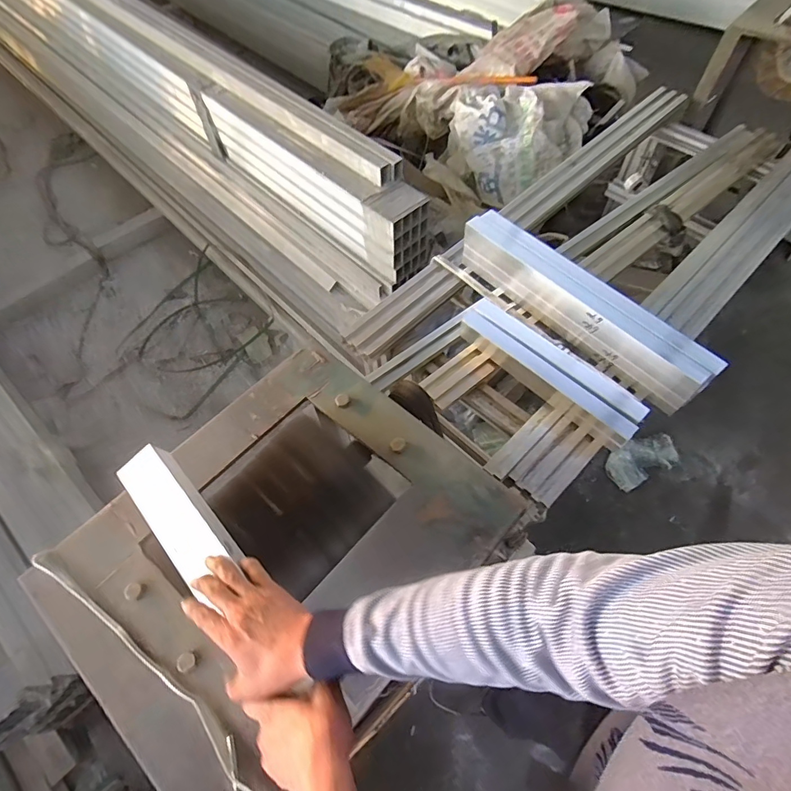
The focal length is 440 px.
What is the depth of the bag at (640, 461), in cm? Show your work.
Edges: (608, 477), (672, 441)
Real size ≈ 25.6 cm
Size in the image = √((672 - 608)² + (477 - 441)²) = 73 px
Depth = focal length · real size / size in the image = 440 · 25.6 / 73 = 154.3 cm
